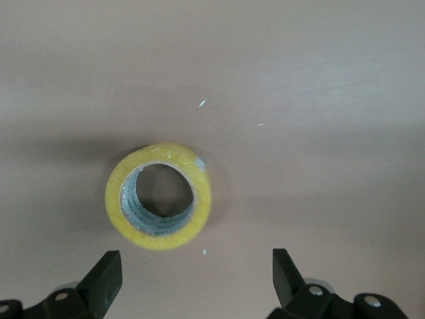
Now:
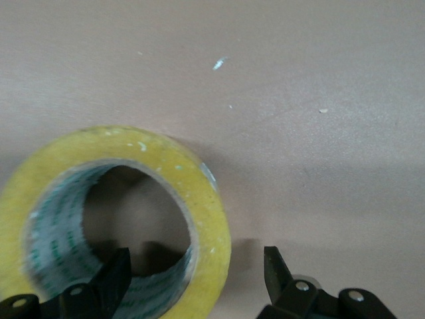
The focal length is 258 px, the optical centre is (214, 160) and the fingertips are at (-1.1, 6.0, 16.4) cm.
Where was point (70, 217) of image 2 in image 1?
[132, 188]
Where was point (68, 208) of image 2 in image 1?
[132, 184]
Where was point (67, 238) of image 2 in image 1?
[132, 199]
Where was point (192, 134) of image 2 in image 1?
[190, 141]
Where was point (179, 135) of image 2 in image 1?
[183, 142]
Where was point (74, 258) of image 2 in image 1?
[137, 208]
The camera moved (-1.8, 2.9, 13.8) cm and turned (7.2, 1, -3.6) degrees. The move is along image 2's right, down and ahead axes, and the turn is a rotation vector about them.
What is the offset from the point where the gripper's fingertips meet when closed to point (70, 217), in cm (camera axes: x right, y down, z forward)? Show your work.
Match in image 1: (132, 188)
Lens distortion: small
Without the rotation = (132, 188) rotated by (-7.2, -1, 3.6) degrees = (123, 216)
Shift in x = 123 − 70 = 53 px
Pixels from centre = 123 − 214 = -91 px
Depth = (focal length × move right − pixels from centre × move ahead) ÷ shift = (258 × (-1.8) − (-91) × 13.8) ÷ 53 = (-464.4 − (-1255.8)) ÷ 53 = 791.4 ÷ 53 = 14.9 cm
Right of the camera = (x − centre x) × depth ÷ focal length = (70 − 214) × 14.9 ÷ 258 = -8.3 cm
Down from the camera = (y − centre y) × depth ÷ focal length = (217 − 160) × 14.9 ÷ 258 = 3.3 cm
From the fingertips = (right, down, depth) − fingertips = (-8.3, 3.3, 14.9) − (-1.1, 6.0, 16.4) = (-7.2, -2.7, -1.5) cm
Would closing now pinch that exact spot? no
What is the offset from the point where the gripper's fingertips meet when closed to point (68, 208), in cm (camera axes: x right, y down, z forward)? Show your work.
Match in image 1: (132, 184)
Lens distortion: small
Without the rotation = (132, 184) rotated by (-7.2, -1, 3.6) degrees = (123, 212)
Shift in x = 123 − 68 = 55 px
Pixels from centre = 123 − 214 = -91 px
Depth = (focal length × move right − pixels from centre × move ahead) ÷ shift = (258 × (-1.8) − (-91) × 13.8) ÷ 55 = (-464.4 − (-1255.8)) ÷ 55 = 791.4 ÷ 55 = 14.4 cm
Right of the camera = (x − centre x) × depth ÷ focal length = (68 − 214) × 14.4 ÷ 258 = -8.1 cm
Down from the camera = (y − centre y) × depth ÷ focal length = (208 − 160) × 14.4 ÷ 258 = 2.7 cm
From the fingertips = (right, down, depth) − fingertips = (-8.1, 2.7, 14.4) − (-1.1, 6.0, 16.4) = (-7.0, -3.3, -2.0) cm
Would closing now pinch that exact spot? no
